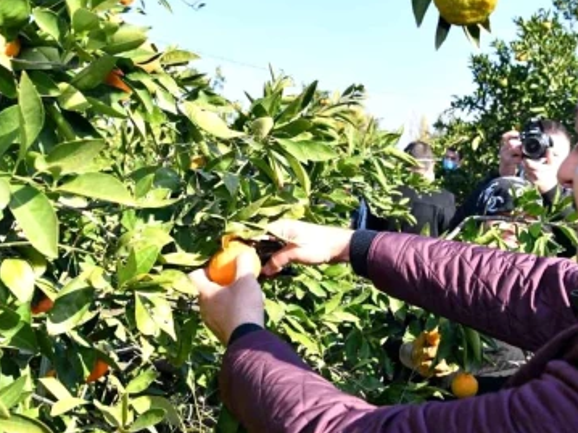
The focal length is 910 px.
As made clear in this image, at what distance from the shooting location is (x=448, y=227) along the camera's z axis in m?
3.46

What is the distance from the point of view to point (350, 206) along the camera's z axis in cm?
221

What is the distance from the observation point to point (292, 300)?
205 cm

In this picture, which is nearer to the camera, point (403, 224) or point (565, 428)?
point (565, 428)

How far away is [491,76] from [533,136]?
4019 mm

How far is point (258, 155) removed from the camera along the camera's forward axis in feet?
4.79

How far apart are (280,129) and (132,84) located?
9.4 inches

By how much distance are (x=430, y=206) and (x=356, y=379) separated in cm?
209

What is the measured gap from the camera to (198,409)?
1704 millimetres

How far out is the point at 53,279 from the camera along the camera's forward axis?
4.82 ft

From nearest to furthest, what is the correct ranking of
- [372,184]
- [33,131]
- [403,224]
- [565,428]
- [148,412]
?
[565,428] < [33,131] < [148,412] < [372,184] < [403,224]

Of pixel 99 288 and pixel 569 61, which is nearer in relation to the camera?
pixel 99 288

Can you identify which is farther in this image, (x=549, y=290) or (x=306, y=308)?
(x=306, y=308)

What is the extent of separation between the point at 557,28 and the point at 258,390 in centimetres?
675

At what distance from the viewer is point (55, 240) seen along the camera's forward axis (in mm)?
1091

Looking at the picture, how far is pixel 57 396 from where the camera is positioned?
137 cm

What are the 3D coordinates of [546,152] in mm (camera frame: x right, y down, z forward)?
(875, -220, 3053)

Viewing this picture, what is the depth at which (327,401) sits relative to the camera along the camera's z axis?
0.93m

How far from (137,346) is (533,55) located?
586 centimetres

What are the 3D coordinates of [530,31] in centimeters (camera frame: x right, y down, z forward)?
(186, -143, 696)

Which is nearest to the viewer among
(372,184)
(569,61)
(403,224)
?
(372,184)

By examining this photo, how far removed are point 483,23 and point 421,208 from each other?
8.02 feet

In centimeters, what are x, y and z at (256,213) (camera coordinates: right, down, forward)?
(-5, 0, 138)
